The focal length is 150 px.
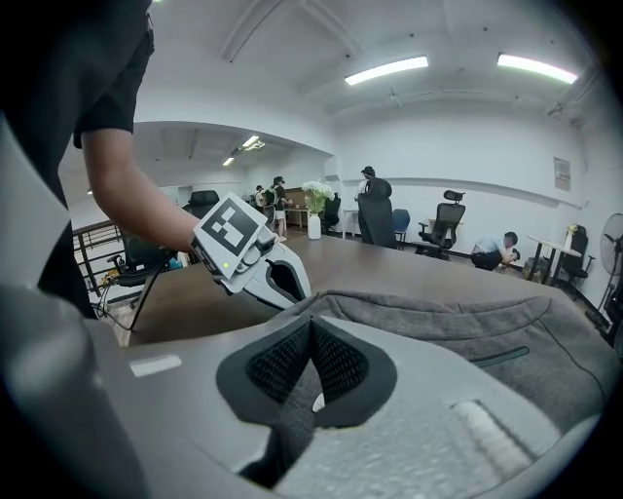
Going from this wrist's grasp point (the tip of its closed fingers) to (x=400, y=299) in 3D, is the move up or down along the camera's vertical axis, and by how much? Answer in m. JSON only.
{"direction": "down", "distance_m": 0.031}

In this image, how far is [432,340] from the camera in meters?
0.129

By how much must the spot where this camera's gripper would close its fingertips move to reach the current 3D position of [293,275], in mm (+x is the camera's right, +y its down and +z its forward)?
(-20, -4, 115)

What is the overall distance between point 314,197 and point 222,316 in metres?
0.581

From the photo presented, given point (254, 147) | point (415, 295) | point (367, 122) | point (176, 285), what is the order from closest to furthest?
1. point (415, 295)
2. point (176, 285)
3. point (367, 122)
4. point (254, 147)

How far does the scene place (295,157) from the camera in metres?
4.459

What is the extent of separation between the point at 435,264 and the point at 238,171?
7.369 m

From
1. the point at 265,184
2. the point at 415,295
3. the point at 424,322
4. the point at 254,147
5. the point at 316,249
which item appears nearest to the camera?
the point at 424,322

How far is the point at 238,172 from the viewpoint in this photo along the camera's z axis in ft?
19.224

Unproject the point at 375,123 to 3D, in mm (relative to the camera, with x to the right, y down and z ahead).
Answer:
(1400, -2622, 2523)

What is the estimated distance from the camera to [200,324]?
217 mm

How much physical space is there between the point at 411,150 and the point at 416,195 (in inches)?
35.46

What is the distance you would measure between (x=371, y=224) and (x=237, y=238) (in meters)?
0.915

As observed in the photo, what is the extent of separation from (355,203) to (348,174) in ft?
2.386

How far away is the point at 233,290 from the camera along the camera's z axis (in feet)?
0.543

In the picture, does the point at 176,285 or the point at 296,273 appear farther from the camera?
the point at 176,285

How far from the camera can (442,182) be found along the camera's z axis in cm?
209.8

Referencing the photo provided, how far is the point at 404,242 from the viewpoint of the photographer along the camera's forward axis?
112.97 inches

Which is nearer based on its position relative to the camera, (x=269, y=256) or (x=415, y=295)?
(x=269, y=256)

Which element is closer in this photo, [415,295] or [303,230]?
[415,295]

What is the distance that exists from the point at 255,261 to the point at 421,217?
3.349 metres

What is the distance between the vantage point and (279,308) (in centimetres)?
19.9

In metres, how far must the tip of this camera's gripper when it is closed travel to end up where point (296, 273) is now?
0.118

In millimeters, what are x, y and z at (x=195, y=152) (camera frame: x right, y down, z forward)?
(-4838, -3809, 4607)

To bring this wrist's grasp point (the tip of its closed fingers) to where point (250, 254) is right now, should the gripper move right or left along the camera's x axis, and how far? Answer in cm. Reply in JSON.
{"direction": "left", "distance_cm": 7.1}

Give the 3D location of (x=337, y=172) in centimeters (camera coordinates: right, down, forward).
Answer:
(65.5, -178.2, 341.6)

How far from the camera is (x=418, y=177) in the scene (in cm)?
235.5
